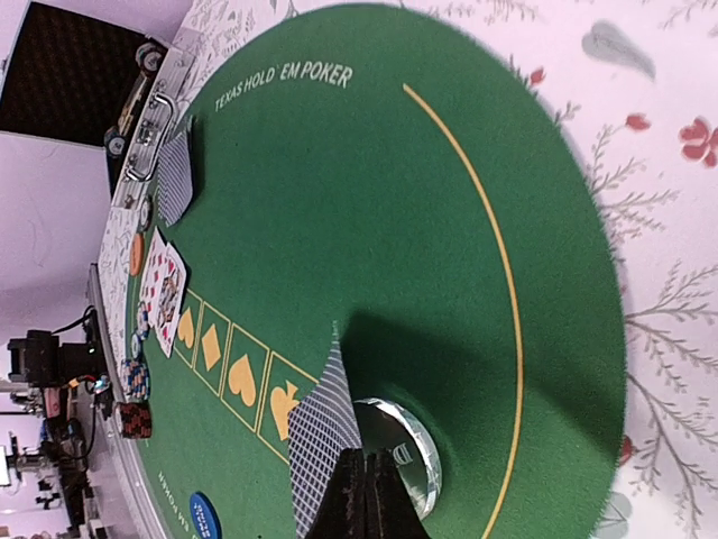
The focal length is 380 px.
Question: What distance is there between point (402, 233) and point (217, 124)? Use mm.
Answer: Around 211 millimetres.

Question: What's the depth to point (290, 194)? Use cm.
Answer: Around 20.3 centimetres.

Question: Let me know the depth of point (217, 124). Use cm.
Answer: Around 28.0 centimetres.

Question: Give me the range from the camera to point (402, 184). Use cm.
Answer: Around 15.5 centimetres.

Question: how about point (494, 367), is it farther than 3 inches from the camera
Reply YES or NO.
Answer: YES.

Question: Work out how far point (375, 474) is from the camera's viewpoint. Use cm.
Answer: Around 8.0 centimetres.

